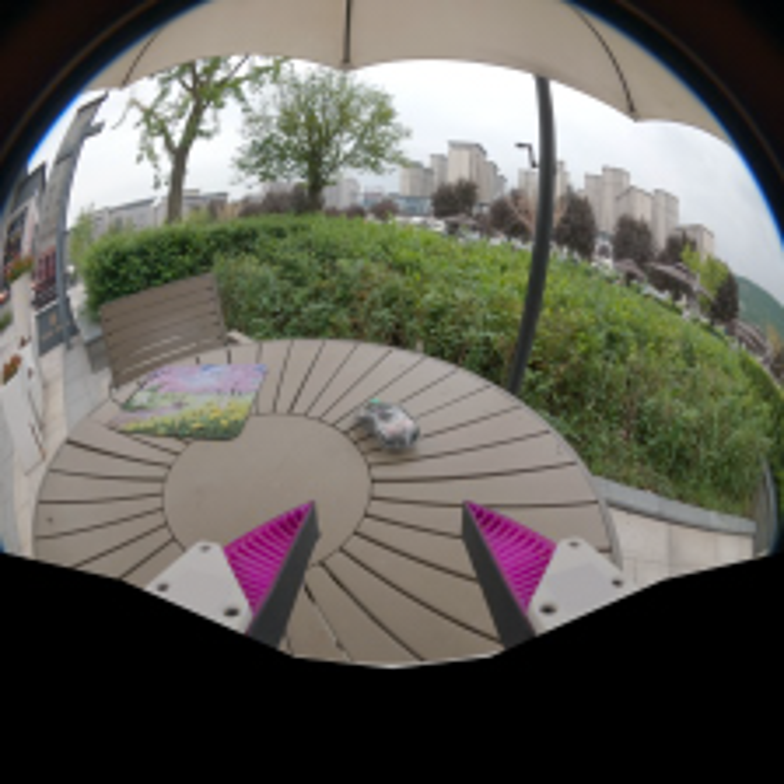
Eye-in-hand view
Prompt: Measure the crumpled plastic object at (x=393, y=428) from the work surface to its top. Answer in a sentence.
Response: Its top is 33 mm up.

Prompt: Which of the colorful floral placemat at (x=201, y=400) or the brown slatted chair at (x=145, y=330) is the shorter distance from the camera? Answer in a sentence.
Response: The colorful floral placemat is closer to the camera.

